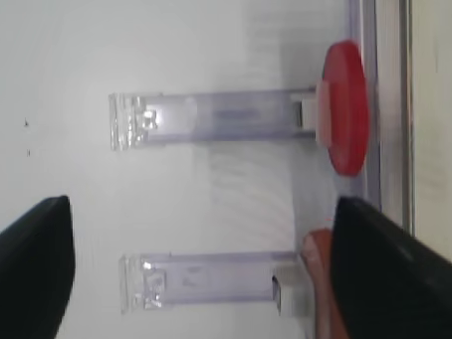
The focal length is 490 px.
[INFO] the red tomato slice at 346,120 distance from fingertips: 171mm
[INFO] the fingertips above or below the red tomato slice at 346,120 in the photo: below
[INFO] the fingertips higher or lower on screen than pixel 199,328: higher
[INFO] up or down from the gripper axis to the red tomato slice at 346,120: down
